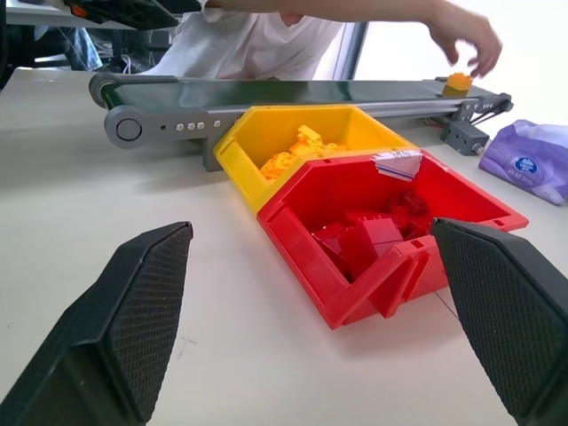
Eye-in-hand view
How far is the point at 469,337 from me, looking through this camera? Measure in inches.
=> 3.3 inches
the camera and the point at 207,202 more than 7 inches apart?
=> yes
Measure how far the point at 339,214 and the point at 144,184 are from each other. Measure in inches.
=> 8.0 inches
Say which is more distant from the camera: the point at 307,179 or the point at 144,184.
=> the point at 144,184
Please identify which of the point at 332,216 and the point at 351,361 is nearest the camera.
=> the point at 351,361
Camera distance of the point at 339,214? Measure in inches.
=> 13.2 inches
Distance, the point at 307,179 to the point at 469,337? Measure in inches.
=> 8.5 inches
How distant is the point at 332,216 from the point at 207,202? Measure in inches.
=> 5.0 inches
